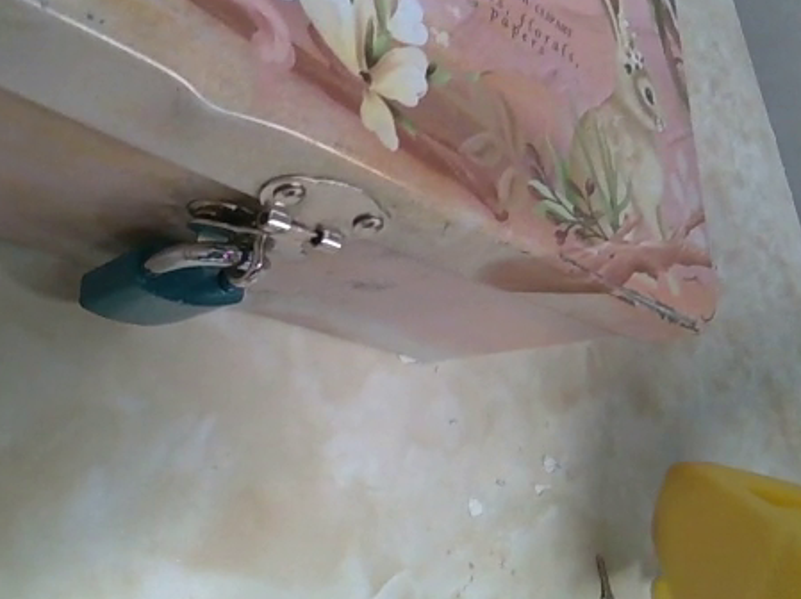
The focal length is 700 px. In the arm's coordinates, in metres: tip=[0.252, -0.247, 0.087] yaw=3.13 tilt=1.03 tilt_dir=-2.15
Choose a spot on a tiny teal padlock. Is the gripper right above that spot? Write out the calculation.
Tiny teal padlock: pixel (166, 282)
Spot straight below the gripper: (70, 492)
Gap right in the picture: about -0.002 m
Gap up in the picture: about 0.037 m
Picture right, in the arm's axes = (cos(yaw), sin(yaw)) = (cos(3.13), sin(3.13)) = (-1.000, 0.012)
Picture up, in the arm's axes = (-sin(yaw), cos(yaw)) = (-0.012, -1.000)
Move = gap right * picture right + gap up * picture up = -0.002 * (-1.000, 0.012) + 0.037 * (-0.012, -1.000) = (0.002, -0.037) m
New position = tip + move = (0.252, -0.247) + (0.002, -0.037) = (0.254, -0.284) m
Length of the move = sqrt(0.002^2 + (-0.037)^2) = 0.037 m
Lined up (within 0.02 m)? 0.037 >= 0.02, so no
